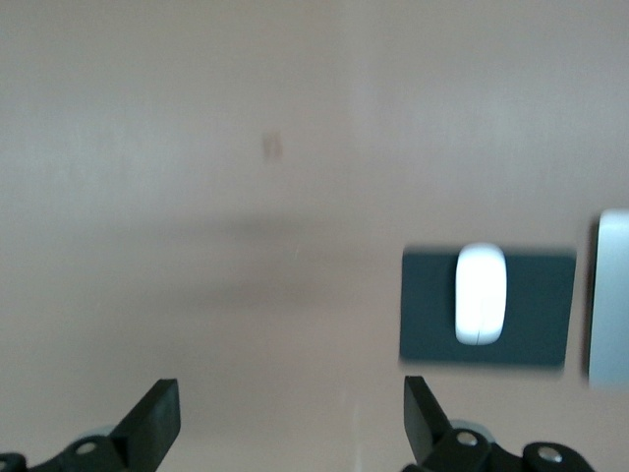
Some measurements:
Guess how far point x=467, y=315 is from the lens. In cm, please. Tell me briefly.
Answer: 46.8 cm.
Is it the case that point x=53, y=320 is closer to the camera than point x=427, y=23?
Answer: No
Q: distance between point x=467, y=315 and the mouse at x=480, y=292 (cm)? Tell me briefly.
Answer: Roughly 3.3 cm.
How far off is the mouse at x=480, y=292 from whoever took this picture (cm)? Tell me briefly.
Answer: 45.9 cm.
How far is point x=467, y=287 from where the picture was taken (cm)? Tell me briefly.
Answer: It's roughly 46.0 cm from the lens.
What's the camera depth reading for point x=595, y=323 (cm)? Tell me briefly.
Answer: About 46.3 cm from the camera.
